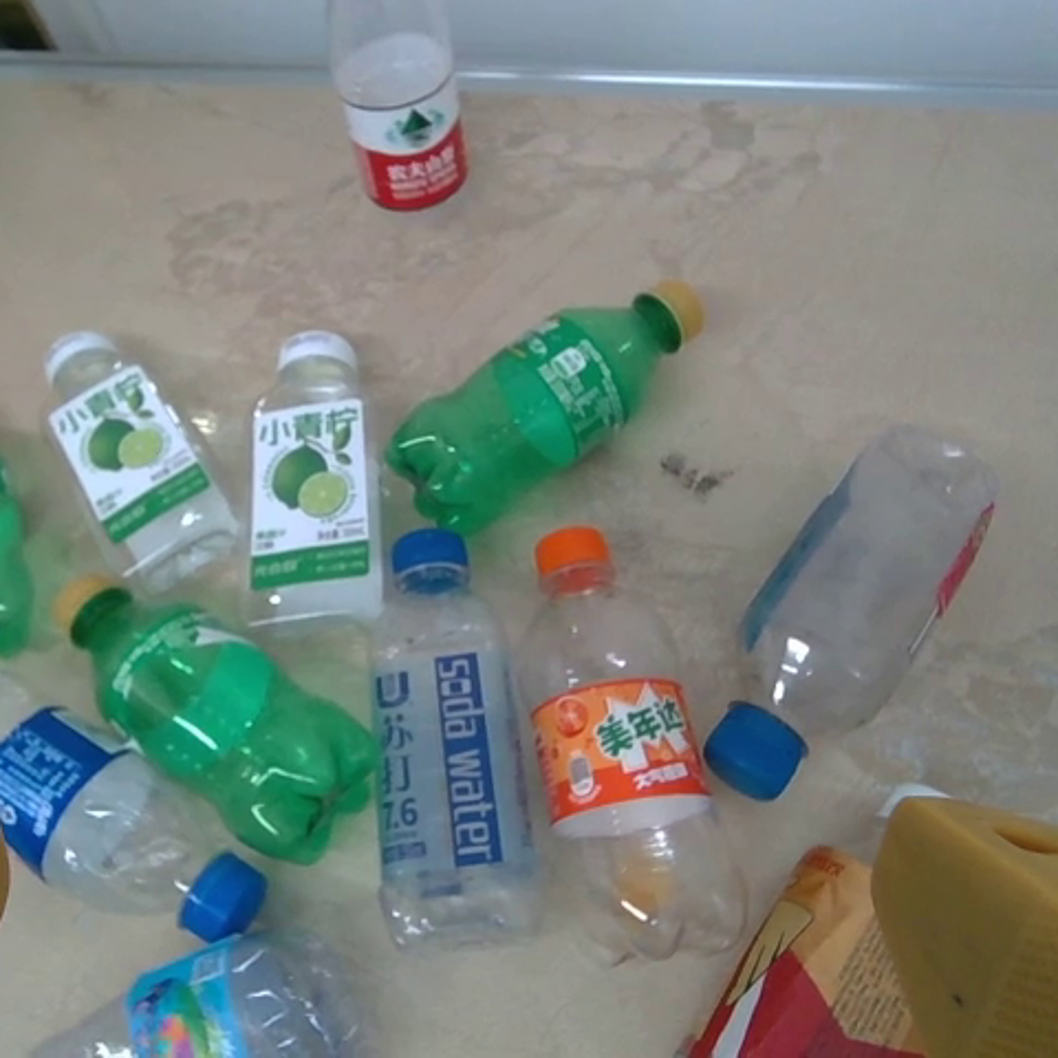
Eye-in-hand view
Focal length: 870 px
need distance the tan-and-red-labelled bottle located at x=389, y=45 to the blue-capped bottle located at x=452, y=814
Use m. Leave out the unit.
0.353
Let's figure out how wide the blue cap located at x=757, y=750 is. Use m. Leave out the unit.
0.030
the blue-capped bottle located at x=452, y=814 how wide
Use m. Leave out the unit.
0.049
